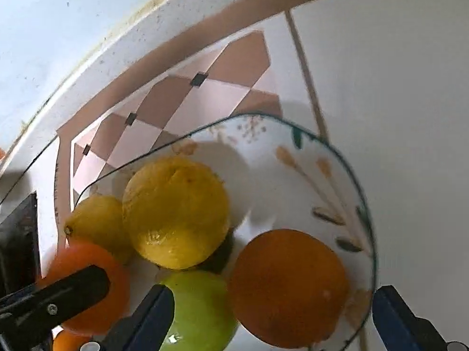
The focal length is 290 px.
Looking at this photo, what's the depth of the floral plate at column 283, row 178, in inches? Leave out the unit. 6.6
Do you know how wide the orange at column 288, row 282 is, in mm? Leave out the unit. 52
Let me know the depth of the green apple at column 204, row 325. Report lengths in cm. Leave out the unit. 13.7
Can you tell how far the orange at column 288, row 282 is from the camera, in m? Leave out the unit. 0.116
